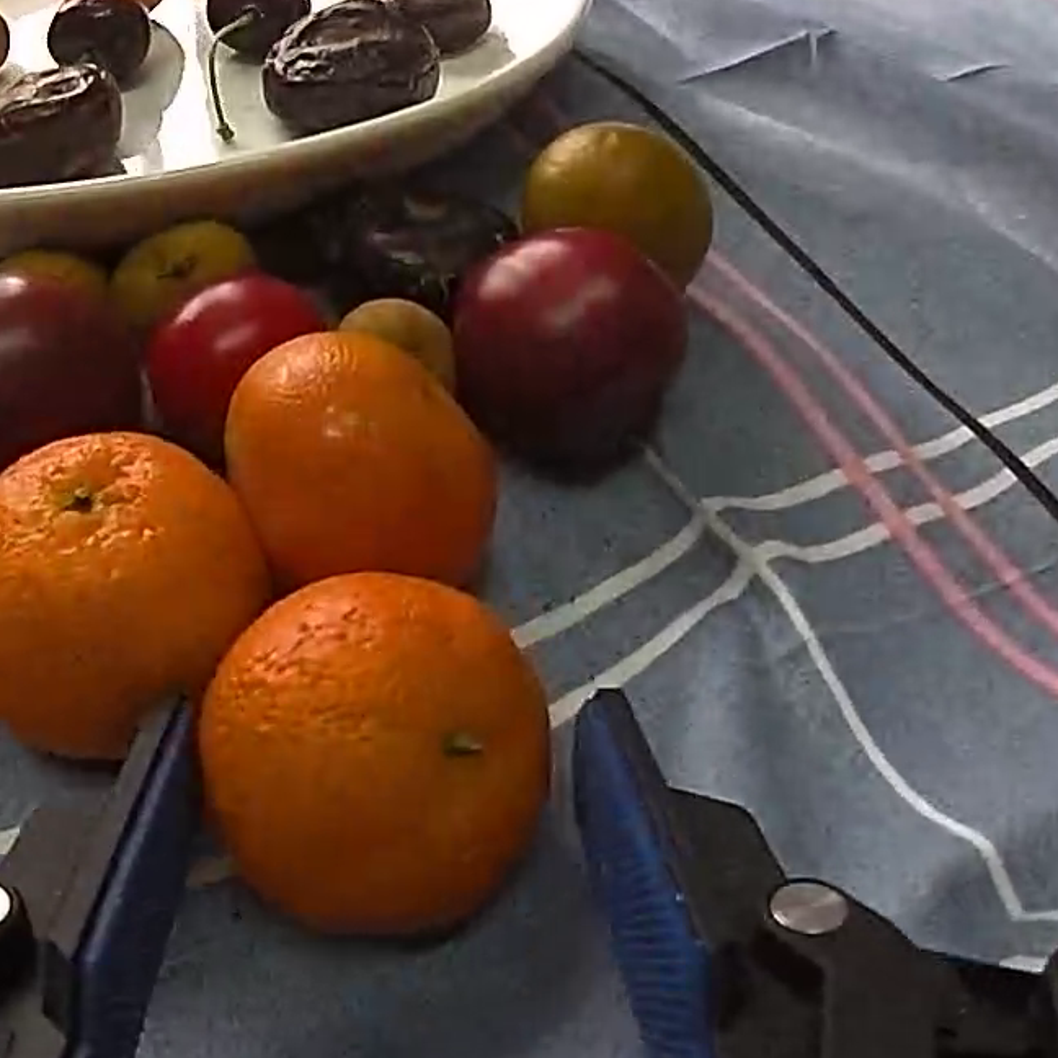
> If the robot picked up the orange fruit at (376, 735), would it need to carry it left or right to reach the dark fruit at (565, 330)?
Right.
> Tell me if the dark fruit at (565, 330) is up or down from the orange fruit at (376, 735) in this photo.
Up.
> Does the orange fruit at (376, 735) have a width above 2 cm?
Yes.
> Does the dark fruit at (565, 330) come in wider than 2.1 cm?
Yes.
